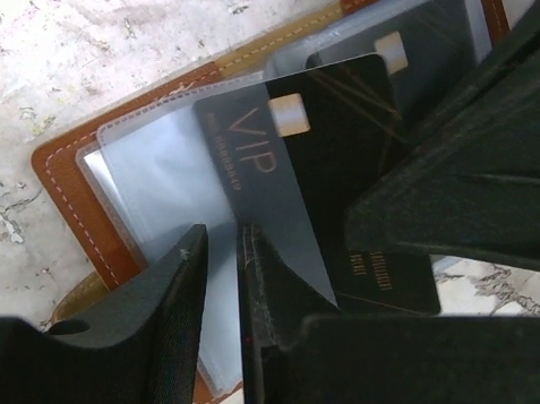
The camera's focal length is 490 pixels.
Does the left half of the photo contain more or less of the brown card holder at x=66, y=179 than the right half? more
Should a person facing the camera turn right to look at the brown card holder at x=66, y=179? yes
